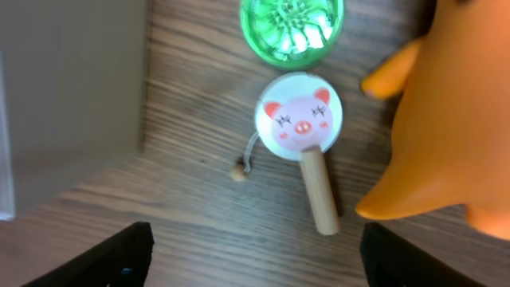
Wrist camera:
<question>If I wanted my jaws lined up with the orange toy at x=446, y=119, how far would I slide sideways, in inches? Digits only. Count right as positive.</question>
<answer>3.0</answer>
<question>whats the distance gripper tips -> the pig-face rattle at x=299, y=123
Answer in inches. Digits only.</question>
<answer>2.8</answer>
<question>How far left or right, up or down, and forward or back must the fingertips move to reach the green round toy at x=292, y=29, in inches? Digits only. Positive means right and down and forward.</question>
<answer>[0.8, -2.7, 2.7]</answer>
<question>How far should I advance the hand so its fingertips are level with the orange toy at x=446, y=119, in inches? Digits only.</question>
<answer>0.9</answer>
<question>In the tool frame, what's the up-or-down component of the offset to the orange toy at x=446, y=119 from the tool axis, in inches? Digits only. Use signs: + is down.</question>
<answer>-1.5</answer>
